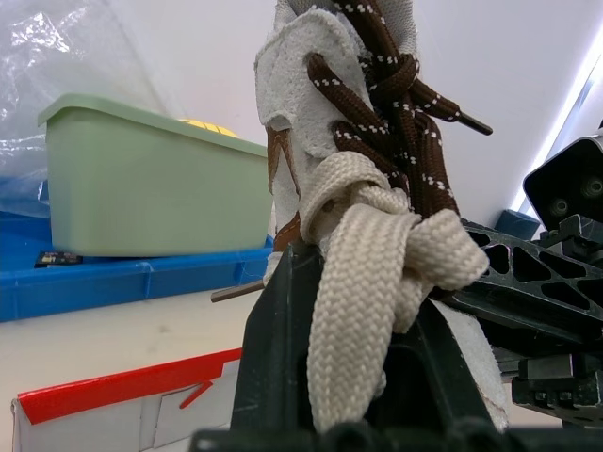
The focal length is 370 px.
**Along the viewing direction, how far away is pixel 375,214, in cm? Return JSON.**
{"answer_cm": 6.3}

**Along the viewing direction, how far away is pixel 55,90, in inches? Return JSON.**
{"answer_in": 18.1}

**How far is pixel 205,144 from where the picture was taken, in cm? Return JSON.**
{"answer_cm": 43.5}

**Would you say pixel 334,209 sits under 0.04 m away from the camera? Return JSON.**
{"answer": false}

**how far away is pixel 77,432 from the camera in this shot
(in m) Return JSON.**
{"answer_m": 0.229}

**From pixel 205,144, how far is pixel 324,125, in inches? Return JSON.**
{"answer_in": 14.9}

